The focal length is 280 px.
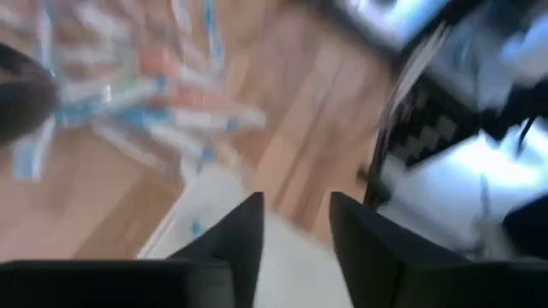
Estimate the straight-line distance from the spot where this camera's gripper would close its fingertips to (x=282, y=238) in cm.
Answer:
18.7

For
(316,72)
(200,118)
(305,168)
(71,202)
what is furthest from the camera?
(316,72)

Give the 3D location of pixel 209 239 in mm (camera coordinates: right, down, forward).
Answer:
(-16, 20, 65)

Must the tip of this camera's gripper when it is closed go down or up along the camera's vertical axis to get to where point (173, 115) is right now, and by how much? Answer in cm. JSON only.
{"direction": "up", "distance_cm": 6.1}

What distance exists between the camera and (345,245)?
8.8 cm

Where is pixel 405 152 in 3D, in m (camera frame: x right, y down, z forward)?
(0.313, -0.009, 0.667)

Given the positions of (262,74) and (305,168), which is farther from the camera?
(262,74)

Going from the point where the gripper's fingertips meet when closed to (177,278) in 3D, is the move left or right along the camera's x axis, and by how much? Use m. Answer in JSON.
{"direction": "left", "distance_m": 0.022}

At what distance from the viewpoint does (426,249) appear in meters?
0.063

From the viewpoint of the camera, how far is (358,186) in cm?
36.5

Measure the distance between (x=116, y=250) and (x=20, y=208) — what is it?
75 millimetres

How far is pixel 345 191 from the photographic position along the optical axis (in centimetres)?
35.2

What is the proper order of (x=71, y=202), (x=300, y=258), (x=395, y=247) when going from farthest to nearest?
1. (x=300, y=258)
2. (x=71, y=202)
3. (x=395, y=247)

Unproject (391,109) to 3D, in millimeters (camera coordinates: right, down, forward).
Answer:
(204, -83, 485)

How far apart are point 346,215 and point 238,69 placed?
321 millimetres

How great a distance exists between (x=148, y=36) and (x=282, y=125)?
0.194 m

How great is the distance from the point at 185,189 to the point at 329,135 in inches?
8.29

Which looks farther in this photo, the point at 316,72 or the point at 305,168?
the point at 316,72

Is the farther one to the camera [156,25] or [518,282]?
[156,25]

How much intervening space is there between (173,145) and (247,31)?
237 mm

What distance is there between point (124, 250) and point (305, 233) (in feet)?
0.564

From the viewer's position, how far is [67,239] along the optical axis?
21.1 centimetres

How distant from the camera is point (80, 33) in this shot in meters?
0.293

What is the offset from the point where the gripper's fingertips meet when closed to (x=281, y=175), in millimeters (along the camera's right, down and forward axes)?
(-4, 3, 211)

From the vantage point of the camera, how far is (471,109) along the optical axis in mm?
557

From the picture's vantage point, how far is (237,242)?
65 millimetres

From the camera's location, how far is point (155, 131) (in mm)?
266
